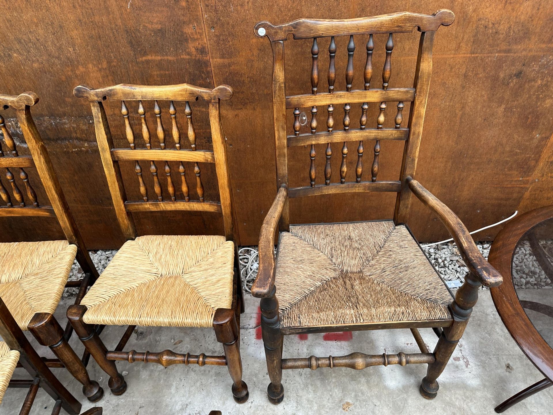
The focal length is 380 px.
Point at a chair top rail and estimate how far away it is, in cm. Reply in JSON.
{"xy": [355, 25], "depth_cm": 98.5}
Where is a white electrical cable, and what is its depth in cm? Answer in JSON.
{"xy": [474, 231], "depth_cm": 168.7}
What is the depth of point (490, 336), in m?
1.365
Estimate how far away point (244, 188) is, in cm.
154.0
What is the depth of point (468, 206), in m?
1.615
